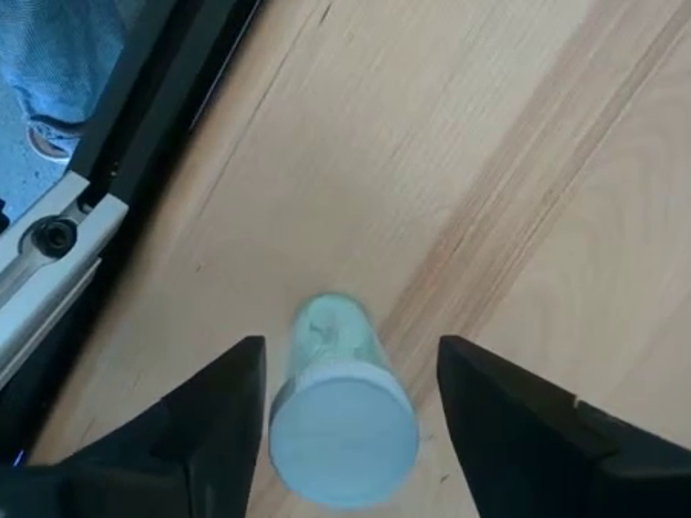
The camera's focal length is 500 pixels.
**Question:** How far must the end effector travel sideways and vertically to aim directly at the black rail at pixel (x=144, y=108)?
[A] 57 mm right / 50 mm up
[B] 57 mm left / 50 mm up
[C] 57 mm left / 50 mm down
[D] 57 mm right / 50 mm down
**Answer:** [B]

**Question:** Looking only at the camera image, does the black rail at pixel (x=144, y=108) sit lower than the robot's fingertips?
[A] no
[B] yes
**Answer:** [A]

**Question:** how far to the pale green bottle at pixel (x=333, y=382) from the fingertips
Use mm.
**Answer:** 28 mm.

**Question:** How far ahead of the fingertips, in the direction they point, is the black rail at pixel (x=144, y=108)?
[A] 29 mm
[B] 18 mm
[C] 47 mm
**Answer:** [C]

